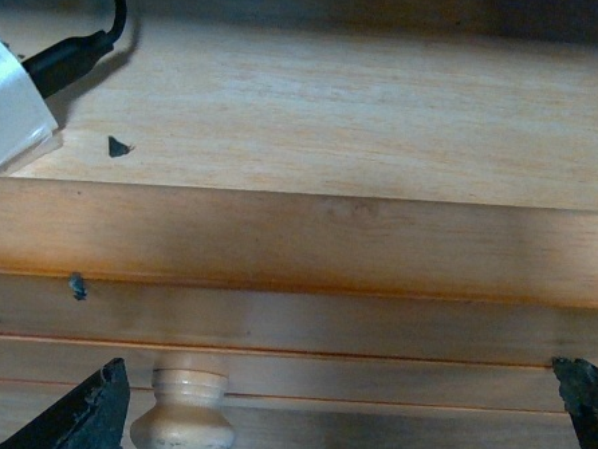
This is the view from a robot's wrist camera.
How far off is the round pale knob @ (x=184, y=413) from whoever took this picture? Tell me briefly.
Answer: From the lens, the round pale knob @ (x=184, y=413) is about 11.0 cm away.
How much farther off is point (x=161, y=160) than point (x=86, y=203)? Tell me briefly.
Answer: Point (x=161, y=160) sits deeper in the scene than point (x=86, y=203), by 11.9 cm.
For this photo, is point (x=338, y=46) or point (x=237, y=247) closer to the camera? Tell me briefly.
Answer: From the camera's viewpoint, the closer of point (x=338, y=46) and point (x=237, y=247) is point (x=237, y=247).
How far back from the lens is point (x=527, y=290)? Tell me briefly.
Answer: The z-distance from the camera to point (x=527, y=290) is 7.9 cm.
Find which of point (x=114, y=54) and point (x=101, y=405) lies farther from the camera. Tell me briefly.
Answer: Depth comparison of point (x=114, y=54) and point (x=101, y=405): the farther is point (x=114, y=54).
